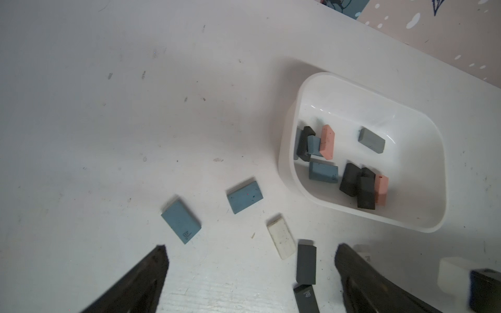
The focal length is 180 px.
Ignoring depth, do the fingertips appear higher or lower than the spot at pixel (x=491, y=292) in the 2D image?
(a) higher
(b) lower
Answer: (a) higher
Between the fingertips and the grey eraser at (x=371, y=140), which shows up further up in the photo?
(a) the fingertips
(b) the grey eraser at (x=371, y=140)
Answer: (b) the grey eraser at (x=371, y=140)
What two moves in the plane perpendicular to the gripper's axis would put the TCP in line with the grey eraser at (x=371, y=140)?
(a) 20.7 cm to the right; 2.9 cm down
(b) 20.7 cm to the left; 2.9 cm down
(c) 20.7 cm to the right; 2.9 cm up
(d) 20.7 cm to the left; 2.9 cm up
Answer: (a) 20.7 cm to the right; 2.9 cm down
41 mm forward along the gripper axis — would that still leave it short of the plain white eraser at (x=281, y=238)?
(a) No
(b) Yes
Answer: (b) Yes
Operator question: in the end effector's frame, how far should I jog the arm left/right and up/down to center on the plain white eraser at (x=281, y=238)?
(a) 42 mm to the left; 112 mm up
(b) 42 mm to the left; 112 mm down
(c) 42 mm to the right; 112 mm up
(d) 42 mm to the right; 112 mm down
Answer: (d) 42 mm to the right; 112 mm down
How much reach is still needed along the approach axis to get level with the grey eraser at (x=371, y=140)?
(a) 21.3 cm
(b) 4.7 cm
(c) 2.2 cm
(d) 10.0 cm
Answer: (a) 21.3 cm
